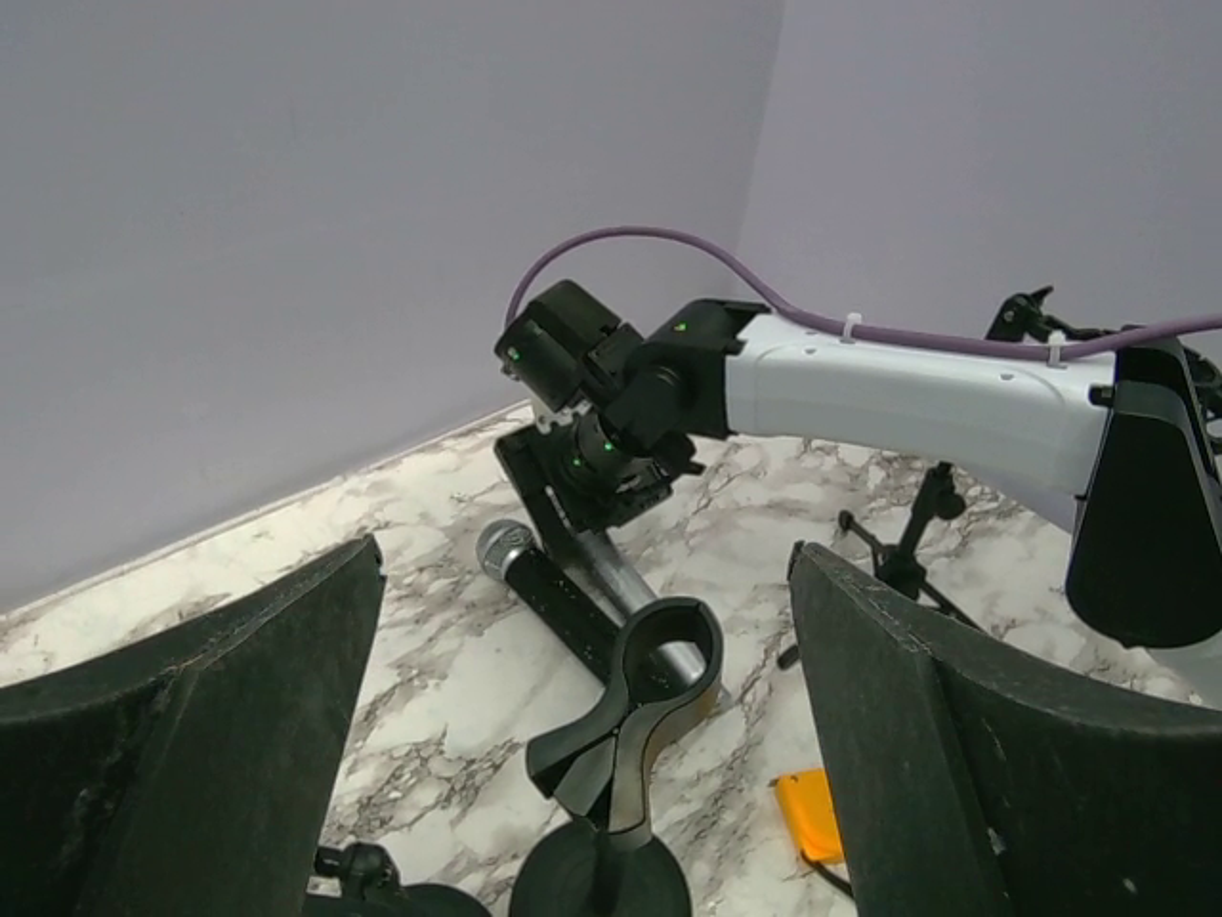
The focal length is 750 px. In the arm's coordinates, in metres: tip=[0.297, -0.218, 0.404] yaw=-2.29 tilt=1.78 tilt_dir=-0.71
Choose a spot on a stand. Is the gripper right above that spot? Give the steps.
Stand: at (610, 810)
Spot straight below the gripper: below the image
Gap right in the image: about 0.017 m
Gap up in the image: about 0.032 m
Image right, in the arm's axes = (cos(yaw), sin(yaw)) = (cos(-2.29), sin(-2.29)) = (-0.659, -0.752)
Image up, in the arm's axes = (-sin(yaw), cos(yaw)) = (0.752, -0.659)
Move = gap right * image right + gap up * image up = 0.017 * (-0.659, -0.752) + 0.032 * (0.752, -0.659) = (0.013, -0.034) m
New position = tip + move = (0.297, -0.218) + (0.013, -0.034) = (0.310, -0.252) m
Distance to move = sqrt(0.013^2 + (-0.034)^2) = 0.036 m
Lined up (within 0.02 m)? 0.036 >= 0.02, so no
